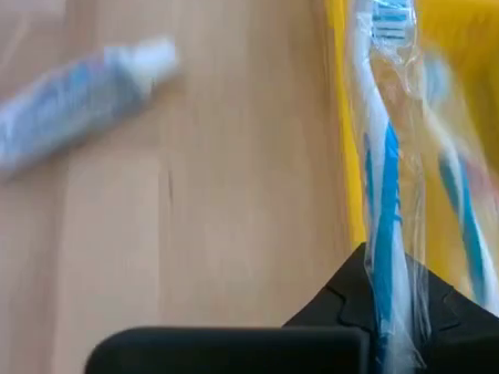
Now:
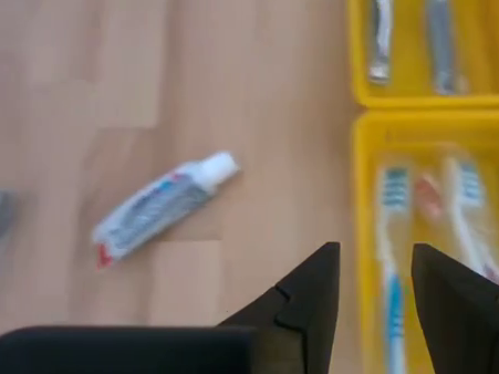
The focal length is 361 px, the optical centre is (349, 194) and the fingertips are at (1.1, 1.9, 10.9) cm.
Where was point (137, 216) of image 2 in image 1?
[43, 109]
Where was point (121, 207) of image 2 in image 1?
[17, 97]
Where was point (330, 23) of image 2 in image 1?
out of view
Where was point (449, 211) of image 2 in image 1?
[421, 99]
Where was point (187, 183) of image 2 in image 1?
[112, 69]
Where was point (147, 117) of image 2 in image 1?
[50, 1]
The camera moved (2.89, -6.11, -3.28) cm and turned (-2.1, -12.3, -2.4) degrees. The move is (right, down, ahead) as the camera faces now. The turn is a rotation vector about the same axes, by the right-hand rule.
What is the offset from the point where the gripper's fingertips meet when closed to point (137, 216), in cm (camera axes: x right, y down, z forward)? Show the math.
Same point in image 1: (43, 109)
Lens distortion: small
Corrected for the turn = (43, 109) rotated by (2.1, 12.3, 2.4) degrees = (159, 98)
Shift in y = 98 - 216 = -118 px
Pixels from centre = 98 - 194 = -96 px
Depth = (focal length * move down - pixels from centre * move ahead) / shift = (361 * (-6.11) - (-96) * (-3.28)) / (-118) = (-2205.71 - 314.88) / (-118) = -2520.59 / (-118) = 21.4 cm
Right of the camera = (x - centre x) * depth / focal length = (137 - 349) * 21.4 / 361 = -12.6 cm
Down from the camera = (y - centre y) * depth / focal length = (216 - 194) * 21.4 / 361 = 1.3 cm
From the fingertips = (right, down, depth) - fingertips = (-12.6, 1.3, 21.4) - (1.1, 1.9, 10.9) = (-13.7, -0.6, 10.5) cm
Would the fingertips close on that exact spot? no
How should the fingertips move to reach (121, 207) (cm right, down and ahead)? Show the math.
Same point in image 1: (17, 97)
Lens distortion: small
Corrected for the turn = (17, 97) rotated by (2.1, 12.3, 2.4) degrees = (139, 88)
Shift in y = 88 - 207 = -119 px
Pixels from centre = 88 - 194 = -106 px
Depth = (focal length * move down - pixels from centre * move ahead) / shift = (361 * (-6.11) - (-106) * (-3.28)) / (-119) = (-2205.71 - 347.68) / (-119) = -2553.39 / (-119) = 21.5 cm
Right of the camera: about -13.8 cm
Down from the camera: about 0.8 cm
From the fingertips = (right, down, depth) - fingertips = (-13.8, 0.8, 21.5) - (1.1, 1.9, 10.9) = (-14.9, -1.1, 10.6) cm
Would the fingertips close on that exact spot? no
